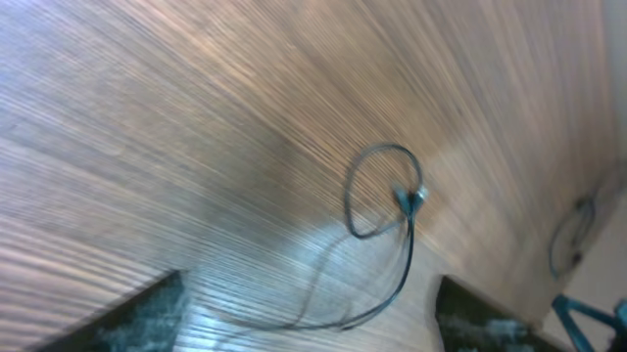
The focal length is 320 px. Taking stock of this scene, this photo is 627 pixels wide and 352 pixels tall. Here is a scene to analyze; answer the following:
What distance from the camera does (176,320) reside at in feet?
0.285

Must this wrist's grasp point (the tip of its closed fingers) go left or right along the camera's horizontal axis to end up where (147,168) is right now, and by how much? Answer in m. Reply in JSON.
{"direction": "left", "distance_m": 0.097}

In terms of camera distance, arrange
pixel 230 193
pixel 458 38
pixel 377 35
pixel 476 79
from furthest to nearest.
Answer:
pixel 476 79
pixel 458 38
pixel 377 35
pixel 230 193

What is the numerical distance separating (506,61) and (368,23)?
0.196 m

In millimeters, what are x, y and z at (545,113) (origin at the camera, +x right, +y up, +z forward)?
(308, 84, 419)

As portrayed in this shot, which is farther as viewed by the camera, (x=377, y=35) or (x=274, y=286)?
(x=274, y=286)

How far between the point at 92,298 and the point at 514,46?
0.435m

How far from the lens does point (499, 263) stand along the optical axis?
49.8 centimetres

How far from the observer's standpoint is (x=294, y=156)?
23.6 centimetres

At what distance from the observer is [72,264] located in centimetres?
18.1

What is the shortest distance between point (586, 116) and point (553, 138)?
9.7cm

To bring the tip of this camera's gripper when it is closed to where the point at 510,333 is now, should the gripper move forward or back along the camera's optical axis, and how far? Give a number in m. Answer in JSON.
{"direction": "back", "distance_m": 0.035}

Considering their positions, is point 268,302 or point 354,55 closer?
point 354,55

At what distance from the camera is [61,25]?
146 mm

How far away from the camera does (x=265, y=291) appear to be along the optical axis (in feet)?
0.866

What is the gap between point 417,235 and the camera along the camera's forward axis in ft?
1.161

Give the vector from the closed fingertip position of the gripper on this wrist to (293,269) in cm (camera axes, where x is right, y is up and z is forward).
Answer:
(-1.7, -4.5, 17.7)

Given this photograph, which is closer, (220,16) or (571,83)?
(220,16)

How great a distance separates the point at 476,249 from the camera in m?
0.440

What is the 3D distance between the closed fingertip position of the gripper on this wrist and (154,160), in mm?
137

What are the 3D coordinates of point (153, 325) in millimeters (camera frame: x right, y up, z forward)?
(-38, -35, 74)

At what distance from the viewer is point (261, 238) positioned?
244 millimetres

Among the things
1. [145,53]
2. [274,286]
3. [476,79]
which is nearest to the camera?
[145,53]

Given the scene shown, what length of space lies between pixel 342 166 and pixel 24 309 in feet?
0.723

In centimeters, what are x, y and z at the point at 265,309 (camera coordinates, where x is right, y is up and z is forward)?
(-4.1, -11.3, 27.0)

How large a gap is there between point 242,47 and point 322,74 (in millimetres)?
61

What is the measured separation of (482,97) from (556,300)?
0.223m
